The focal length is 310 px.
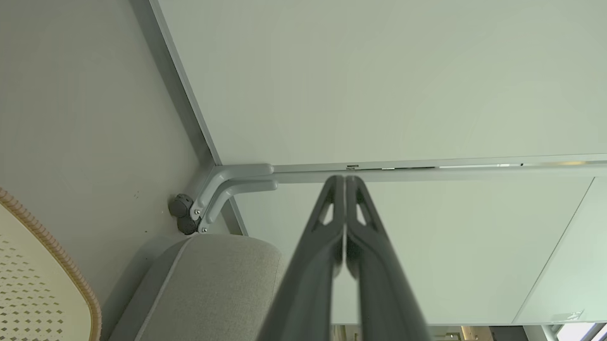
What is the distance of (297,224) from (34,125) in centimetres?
75.6

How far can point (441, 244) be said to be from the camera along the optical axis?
108.1 cm

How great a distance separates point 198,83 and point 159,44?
144 mm

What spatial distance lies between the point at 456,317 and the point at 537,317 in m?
0.38

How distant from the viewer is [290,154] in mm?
919

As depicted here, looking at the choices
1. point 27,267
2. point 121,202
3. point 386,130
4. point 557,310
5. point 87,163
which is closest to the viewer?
point 27,267

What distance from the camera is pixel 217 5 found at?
685 millimetres

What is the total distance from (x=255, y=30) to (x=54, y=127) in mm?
426

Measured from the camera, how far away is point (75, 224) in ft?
1.94

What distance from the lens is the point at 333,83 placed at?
2.497 ft

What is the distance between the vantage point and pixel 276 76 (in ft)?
2.53

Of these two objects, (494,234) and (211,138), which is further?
(494,234)

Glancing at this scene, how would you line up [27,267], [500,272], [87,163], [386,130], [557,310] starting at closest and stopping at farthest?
[27,267] < [87,163] < [386,130] < [500,272] < [557,310]

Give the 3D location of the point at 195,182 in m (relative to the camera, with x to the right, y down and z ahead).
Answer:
(-0.320, 0.035, 0.966)

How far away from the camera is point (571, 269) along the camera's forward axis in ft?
3.59

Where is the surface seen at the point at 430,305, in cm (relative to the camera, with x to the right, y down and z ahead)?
(57.2, 60.7, 134.3)

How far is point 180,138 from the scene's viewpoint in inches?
35.65

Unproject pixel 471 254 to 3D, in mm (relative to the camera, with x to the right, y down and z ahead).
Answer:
(624, 312, 1099)

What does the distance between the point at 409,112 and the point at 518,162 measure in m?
0.36

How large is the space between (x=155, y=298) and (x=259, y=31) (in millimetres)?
597

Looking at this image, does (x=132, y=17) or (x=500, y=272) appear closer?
(x=132, y=17)

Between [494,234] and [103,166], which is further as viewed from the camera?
[494,234]

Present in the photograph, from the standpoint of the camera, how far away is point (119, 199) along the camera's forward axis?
2.266ft
